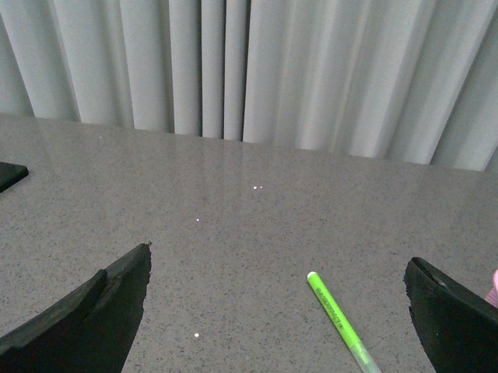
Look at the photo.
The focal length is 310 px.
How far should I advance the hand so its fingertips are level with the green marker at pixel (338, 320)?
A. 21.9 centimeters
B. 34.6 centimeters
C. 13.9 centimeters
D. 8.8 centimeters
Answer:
C. 13.9 centimeters
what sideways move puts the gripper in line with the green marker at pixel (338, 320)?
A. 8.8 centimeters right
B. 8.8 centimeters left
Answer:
A. 8.8 centimeters right
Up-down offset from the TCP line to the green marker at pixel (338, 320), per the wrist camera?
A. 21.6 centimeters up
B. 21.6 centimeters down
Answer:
B. 21.6 centimeters down
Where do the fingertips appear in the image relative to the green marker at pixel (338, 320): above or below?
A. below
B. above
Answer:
B. above
